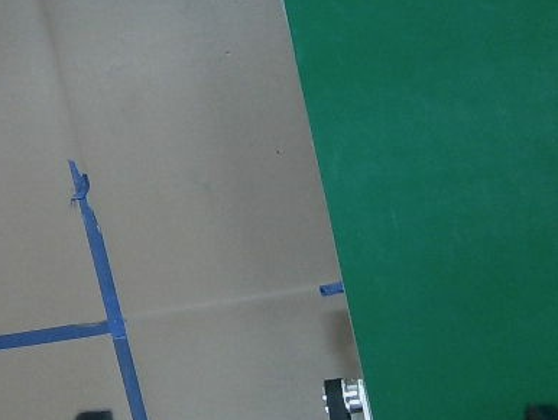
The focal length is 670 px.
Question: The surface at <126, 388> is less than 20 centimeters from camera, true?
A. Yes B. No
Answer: B

